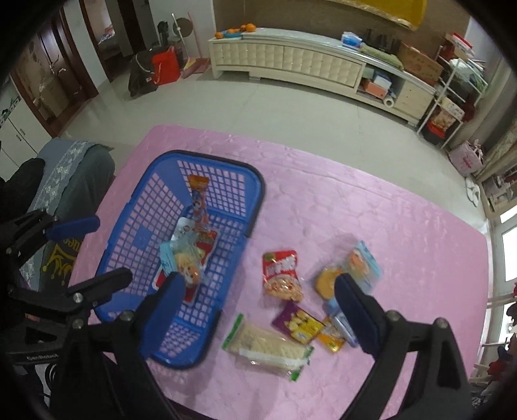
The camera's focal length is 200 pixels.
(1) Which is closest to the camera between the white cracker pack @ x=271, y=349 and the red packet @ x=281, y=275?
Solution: the white cracker pack
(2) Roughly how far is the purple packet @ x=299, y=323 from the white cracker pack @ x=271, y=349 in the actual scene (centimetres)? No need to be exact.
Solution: 6 centimetres
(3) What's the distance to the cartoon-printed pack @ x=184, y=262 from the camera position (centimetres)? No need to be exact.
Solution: 27 centimetres
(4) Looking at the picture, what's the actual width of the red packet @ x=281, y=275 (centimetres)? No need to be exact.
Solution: 6 centimetres
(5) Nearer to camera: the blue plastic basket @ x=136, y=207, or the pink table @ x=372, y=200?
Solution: the blue plastic basket
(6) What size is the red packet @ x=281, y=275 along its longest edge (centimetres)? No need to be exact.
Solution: 8 centimetres
